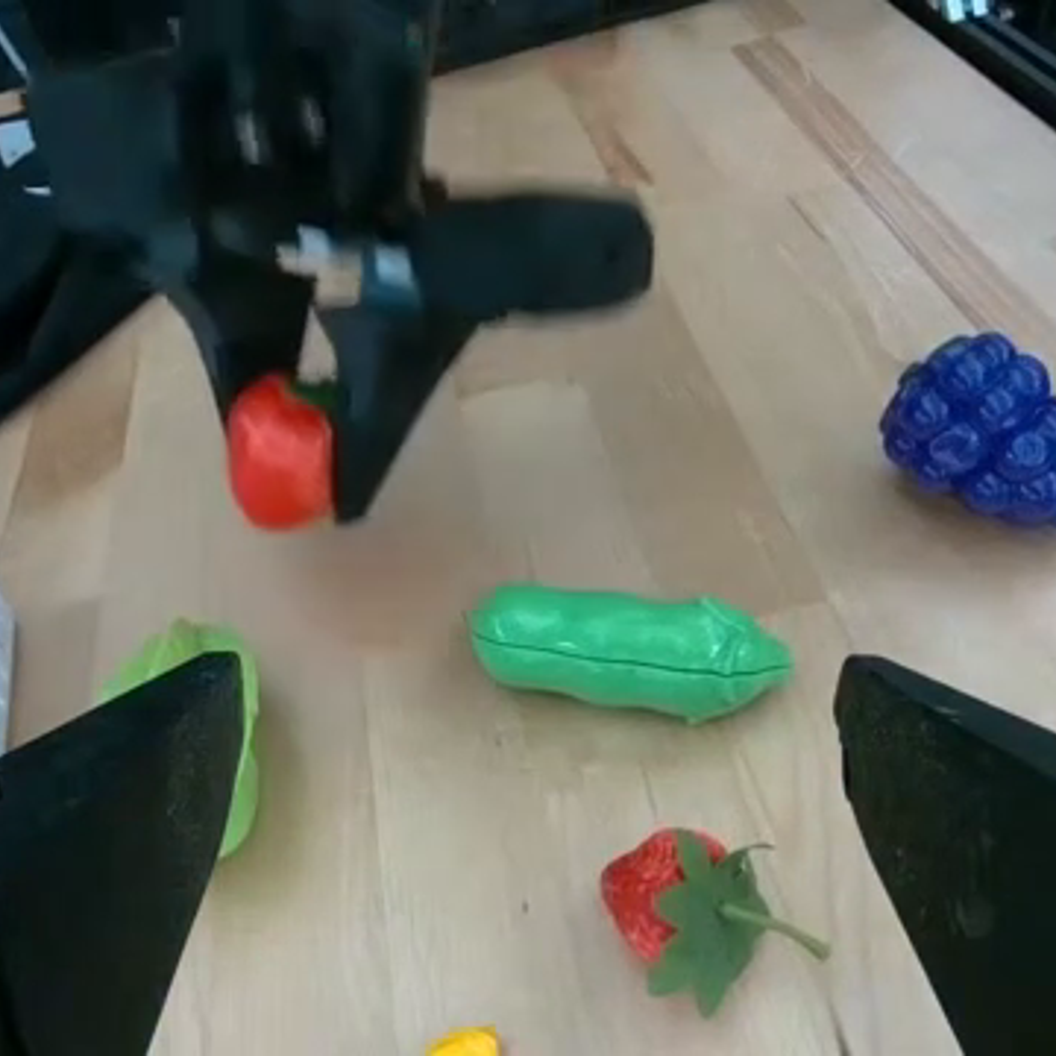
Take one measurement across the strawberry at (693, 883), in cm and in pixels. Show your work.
Physical size ~ 3.3 cm
Opposite edges: (666, 832), (740, 972)
Size in pixels = sqrt((740 - 666)**2 + (972 - 832)**2) = 158 px
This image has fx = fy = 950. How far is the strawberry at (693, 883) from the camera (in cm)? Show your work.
Depth = focal length * physical size / size in pixels = 950 * 3.3 / 158 = 19.8 cm
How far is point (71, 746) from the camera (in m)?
0.08
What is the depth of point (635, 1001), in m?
0.22
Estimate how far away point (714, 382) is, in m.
0.35
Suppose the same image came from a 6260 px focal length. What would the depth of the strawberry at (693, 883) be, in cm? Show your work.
Depth = focal length * physical size / size in pixels = 6260 * 3.3 / 158 = 130.7 cm
